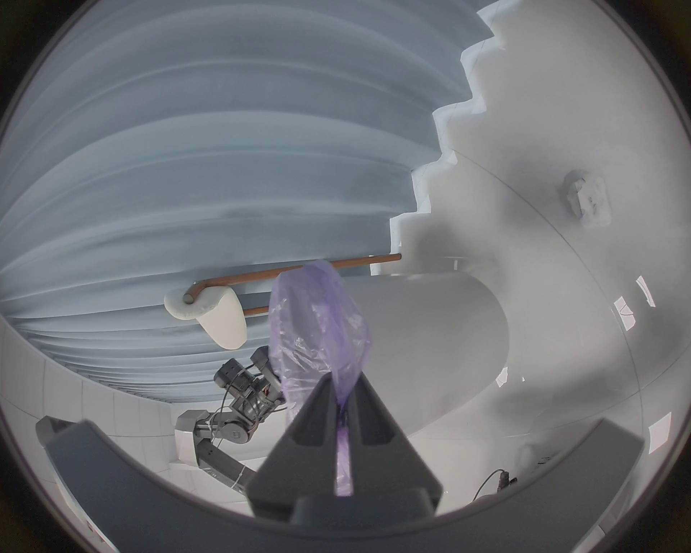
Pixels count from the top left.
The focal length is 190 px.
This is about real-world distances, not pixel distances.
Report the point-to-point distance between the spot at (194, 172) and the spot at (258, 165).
145 mm.
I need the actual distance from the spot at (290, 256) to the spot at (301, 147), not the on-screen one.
299 mm.
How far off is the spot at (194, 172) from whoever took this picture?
302 mm.
